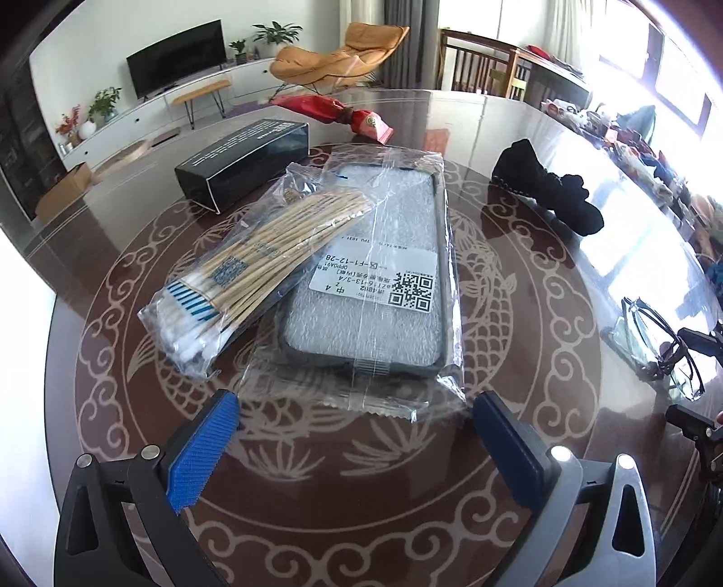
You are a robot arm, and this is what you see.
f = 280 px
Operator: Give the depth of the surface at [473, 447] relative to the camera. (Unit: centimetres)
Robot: 10.5 cm
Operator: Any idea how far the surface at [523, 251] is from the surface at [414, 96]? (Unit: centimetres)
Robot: 37.8 cm
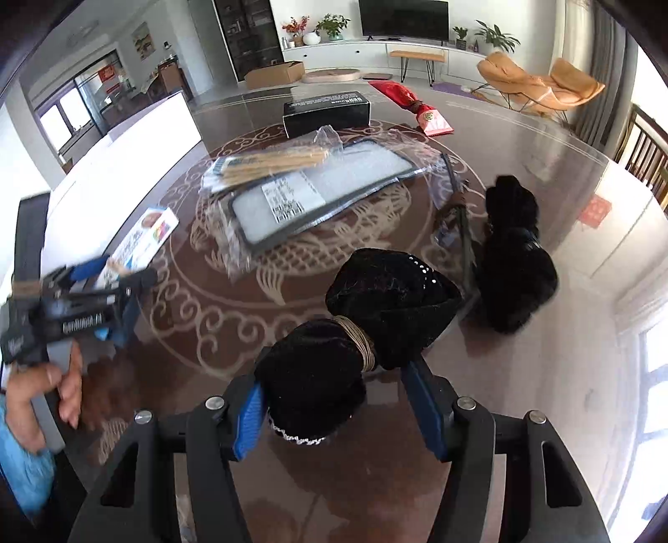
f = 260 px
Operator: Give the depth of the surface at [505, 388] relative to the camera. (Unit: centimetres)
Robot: 12.0 cm
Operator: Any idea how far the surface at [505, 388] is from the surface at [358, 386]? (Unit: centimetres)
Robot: 9.1 cm
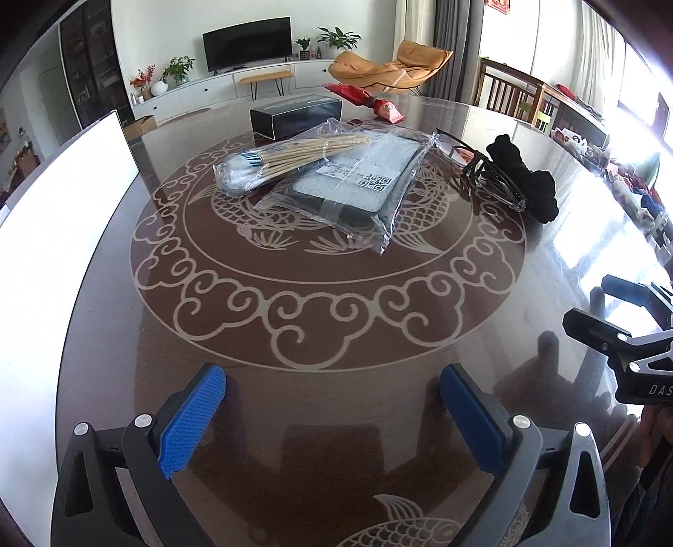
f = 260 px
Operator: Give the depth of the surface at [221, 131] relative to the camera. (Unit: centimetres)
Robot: 30.8 cm
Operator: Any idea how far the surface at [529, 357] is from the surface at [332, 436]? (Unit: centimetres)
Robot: 12.1 cm
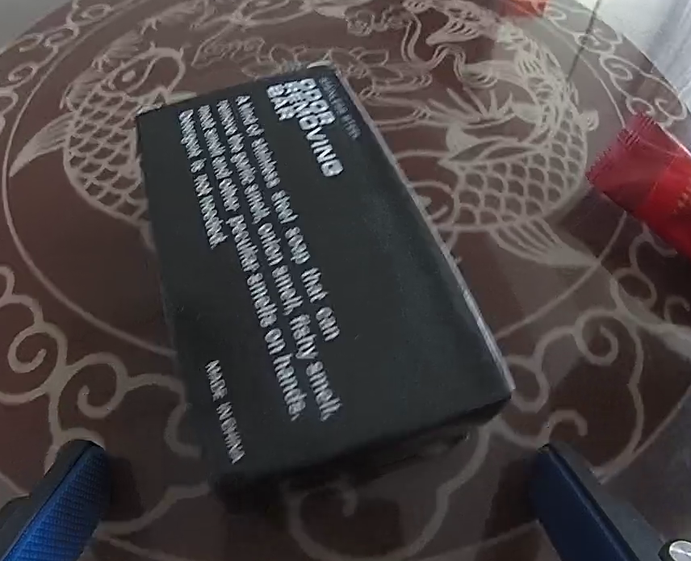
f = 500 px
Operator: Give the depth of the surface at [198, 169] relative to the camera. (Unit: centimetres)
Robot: 9.6 cm
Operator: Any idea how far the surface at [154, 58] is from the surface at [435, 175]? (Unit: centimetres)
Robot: 11.8 cm
